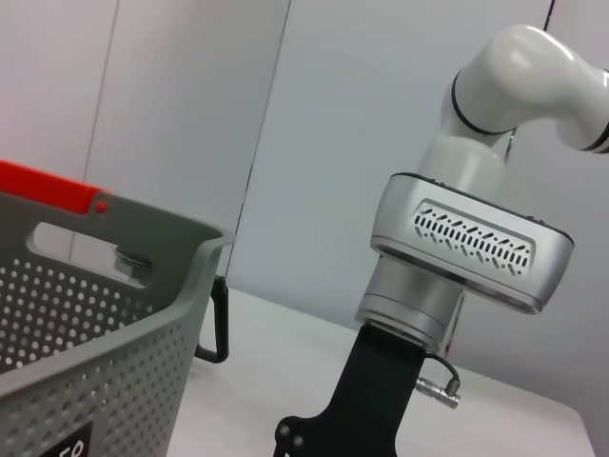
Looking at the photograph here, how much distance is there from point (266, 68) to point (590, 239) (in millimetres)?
558

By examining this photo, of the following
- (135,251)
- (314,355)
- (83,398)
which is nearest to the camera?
(83,398)

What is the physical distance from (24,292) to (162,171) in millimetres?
315

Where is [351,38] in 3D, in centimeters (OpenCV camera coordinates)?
(8.3, -30.4, 91.2)

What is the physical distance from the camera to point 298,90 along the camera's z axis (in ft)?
3.09

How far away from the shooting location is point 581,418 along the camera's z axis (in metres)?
0.88

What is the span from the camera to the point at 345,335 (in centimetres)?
87.8

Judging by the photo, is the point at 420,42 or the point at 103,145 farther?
the point at 420,42

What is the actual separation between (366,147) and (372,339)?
0.56m

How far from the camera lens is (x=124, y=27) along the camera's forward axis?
610 millimetres

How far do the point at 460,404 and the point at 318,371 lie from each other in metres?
0.18

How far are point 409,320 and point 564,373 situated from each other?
23.17 inches

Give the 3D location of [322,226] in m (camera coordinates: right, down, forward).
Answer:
(0.039, -0.011, 0.958)

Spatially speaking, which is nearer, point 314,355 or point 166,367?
point 166,367

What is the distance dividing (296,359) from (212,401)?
0.18 meters

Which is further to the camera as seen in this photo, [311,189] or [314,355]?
[311,189]

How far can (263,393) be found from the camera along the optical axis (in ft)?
2.02

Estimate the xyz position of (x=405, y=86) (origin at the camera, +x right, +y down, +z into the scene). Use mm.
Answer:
(166, -227, 900)

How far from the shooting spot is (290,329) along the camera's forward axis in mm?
843

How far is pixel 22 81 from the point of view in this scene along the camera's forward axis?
0.51m

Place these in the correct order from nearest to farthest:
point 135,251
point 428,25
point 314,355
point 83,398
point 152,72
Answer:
point 83,398
point 135,251
point 152,72
point 314,355
point 428,25

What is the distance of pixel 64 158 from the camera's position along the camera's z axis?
1.917ft

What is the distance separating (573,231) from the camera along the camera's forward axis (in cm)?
85.6
